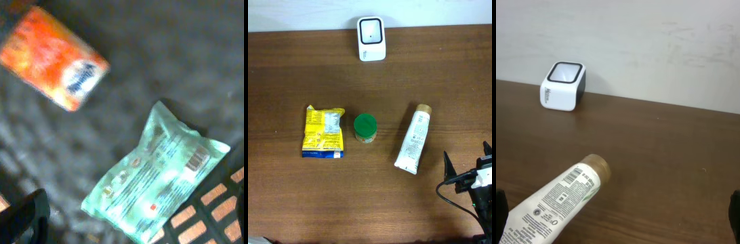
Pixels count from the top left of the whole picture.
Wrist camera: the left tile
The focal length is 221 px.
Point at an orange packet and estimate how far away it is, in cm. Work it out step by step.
Location: (53, 57)
Endpoints: (14, 30), (92, 89)
Size in the image = √((92 - 14)² + (89 - 30)²) = 98 px
Physical size ≈ 7.6 cm
Distance = focal length × physical size / size in the image = 221 × 7.6 / 98 = 17.1 cm
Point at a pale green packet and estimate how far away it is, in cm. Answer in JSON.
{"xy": [154, 175], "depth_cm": 20.0}
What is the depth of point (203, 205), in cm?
20.2
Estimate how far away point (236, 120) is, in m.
0.227
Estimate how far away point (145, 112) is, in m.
0.217
